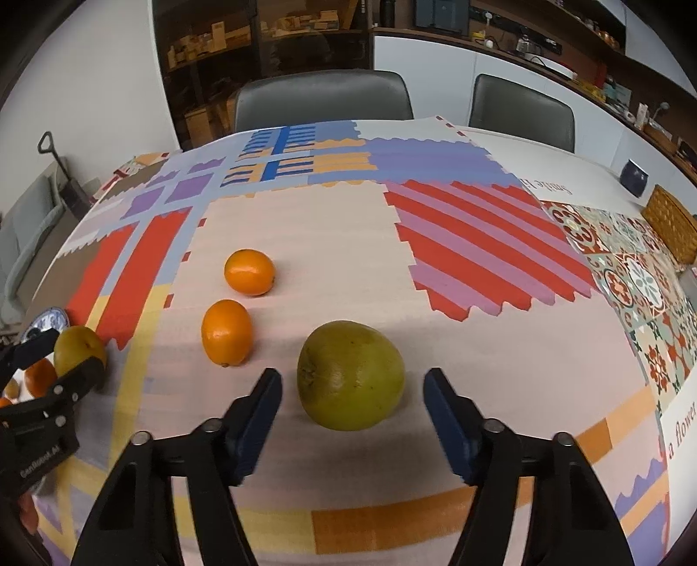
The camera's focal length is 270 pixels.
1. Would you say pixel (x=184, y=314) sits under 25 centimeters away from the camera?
yes
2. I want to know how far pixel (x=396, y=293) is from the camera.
about 17.2 centimeters
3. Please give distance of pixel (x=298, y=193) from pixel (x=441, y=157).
about 20.4 centimeters
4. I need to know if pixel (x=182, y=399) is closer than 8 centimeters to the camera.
no
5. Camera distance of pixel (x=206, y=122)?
about 85.2 centimeters
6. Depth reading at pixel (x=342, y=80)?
about 40.7 centimeters
